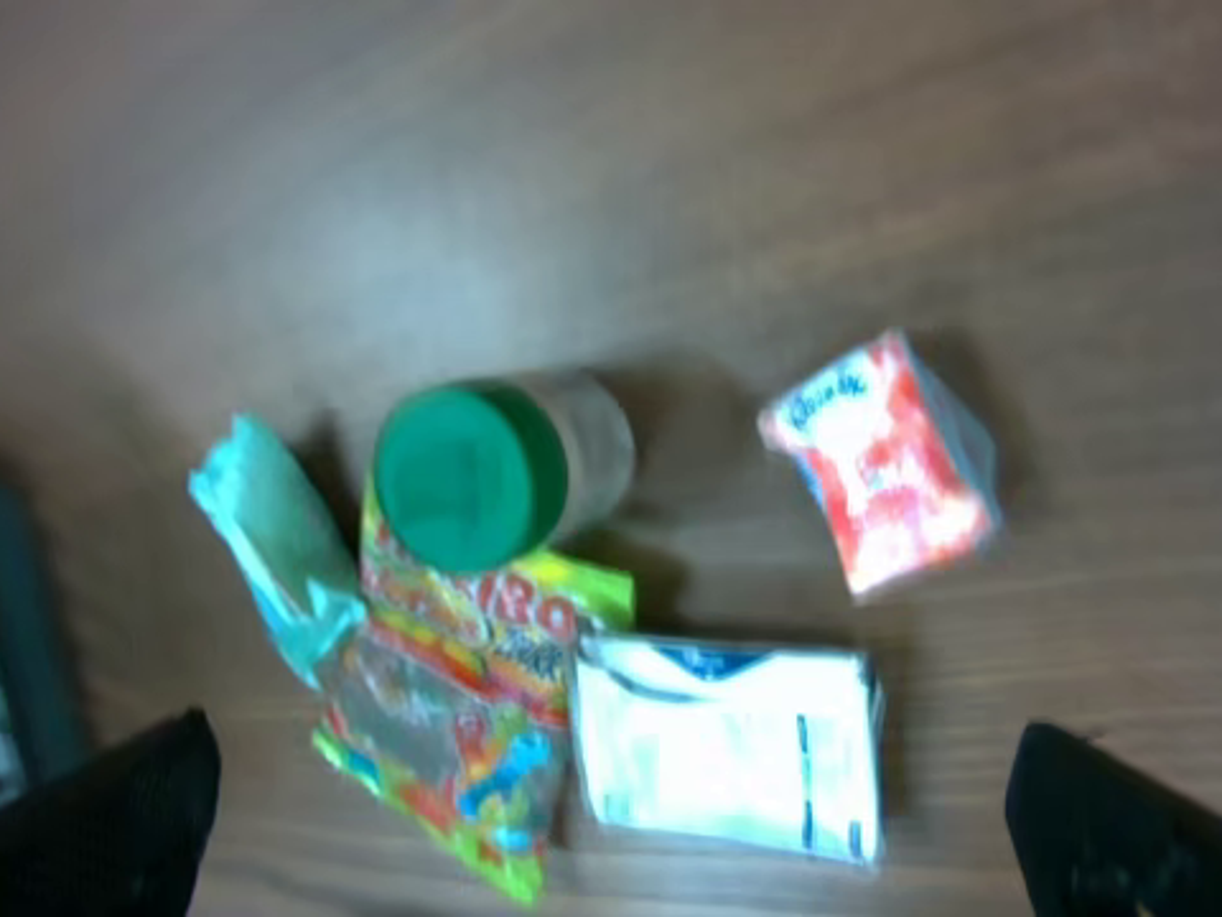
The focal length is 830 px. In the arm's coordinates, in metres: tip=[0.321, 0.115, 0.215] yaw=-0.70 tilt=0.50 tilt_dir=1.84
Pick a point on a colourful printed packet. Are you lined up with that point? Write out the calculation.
Colourful printed packet: at (892, 449)
Spot straight below the gripper: (859, 482)
Gap right in the picture ≈ 0.009 m
Gap up in the picture ≈ 0.011 m
Picture right, in the arm's axes = (cos(yaw), sin(yaw)) = (cos(-0.70), sin(-0.70)) = (0.765, -0.644)
Picture up, in the arm's axes = (-sin(yaw), cos(yaw)) = (0.644, 0.765)
Move = gap right · picture right + gap up · picture up = 0.009 · (0.765, -0.644) + 0.011 · (0.644, 0.765) = (0.014, 0.003) m
New position = tip + move = (0.321, 0.115) + (0.014, 0.003) = (0.335, 0.118) m
Length of the move = √(0.014² + 0.003²) = 0.014 m
Lined up (within 0.02 m)? 0.014 < 0.02, so yes
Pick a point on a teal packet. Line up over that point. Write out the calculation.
Teal packet: at (258, 500)
Spot straight below the gripper: (859, 482)
Gap right in the picture ≈ -0.270 m
Gap up in the picture ≈ -0.032 m
Picture right, in the arm's axes = (cos(yaw), sin(yaw)) = (cos(-0.70), sin(-0.70)) = (0.765, -0.644)
Picture up, in the arm's axes = (-sin(yaw), cos(yaw)) = (0.644, 0.765)
Move = gap right · picture right + gap up · picture up = -0.270 · (0.765, -0.644) + (-0.032) · (0.644, 0.765) = (-0.227, 0.149) m
New position = tip + move = (0.321, 0.115) + (-0.227, 0.149) = (0.094, 0.264) m
Length of the move = √((-0.227)² + 0.149²) = 0.272 m
Already lined up (within 0.02 m)? 0.272 ≥ 0.02, so no
